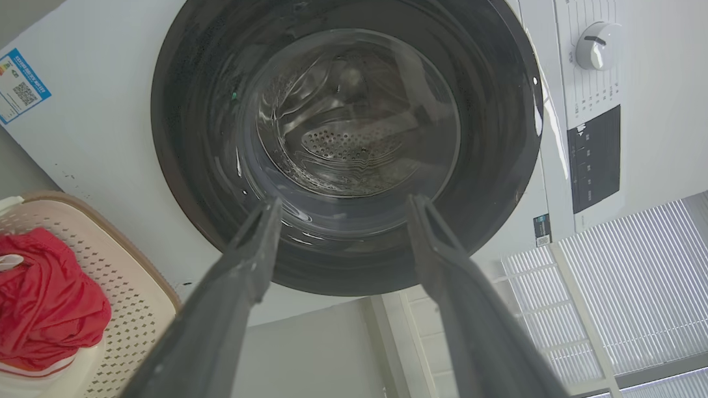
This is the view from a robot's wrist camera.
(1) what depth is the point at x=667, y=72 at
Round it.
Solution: 42 centimetres
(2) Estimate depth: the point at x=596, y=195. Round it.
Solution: 50 centimetres
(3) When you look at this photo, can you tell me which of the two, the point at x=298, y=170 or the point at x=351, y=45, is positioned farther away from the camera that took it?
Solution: the point at x=298, y=170
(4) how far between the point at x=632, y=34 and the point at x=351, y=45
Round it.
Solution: 36 centimetres
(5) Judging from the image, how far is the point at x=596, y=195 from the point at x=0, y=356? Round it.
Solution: 85 centimetres
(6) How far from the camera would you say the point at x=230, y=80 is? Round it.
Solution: 38 centimetres
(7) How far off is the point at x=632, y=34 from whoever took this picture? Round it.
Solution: 39 centimetres
